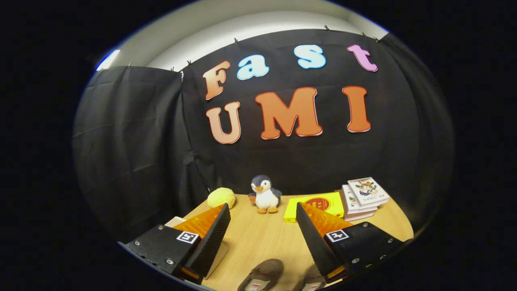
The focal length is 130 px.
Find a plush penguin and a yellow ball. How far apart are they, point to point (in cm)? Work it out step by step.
Plush penguin: at (264, 196), depth ~ 62.8 cm
Yellow ball: at (221, 196), depth ~ 66.4 cm
Gap in the image plane ~ 23.7 cm
Depth gap = 66.4 - 62.8 = 3.6 cm
Total distance = sqrt(gap in the image plane**2 + depth gap**2) = sqrt(23.7**2 + 3.6**2) = 24.0 cm
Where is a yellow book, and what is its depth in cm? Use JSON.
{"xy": [325, 201], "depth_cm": 52.0}
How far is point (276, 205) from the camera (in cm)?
62.6
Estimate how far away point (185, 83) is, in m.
0.956
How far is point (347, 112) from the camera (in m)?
0.600
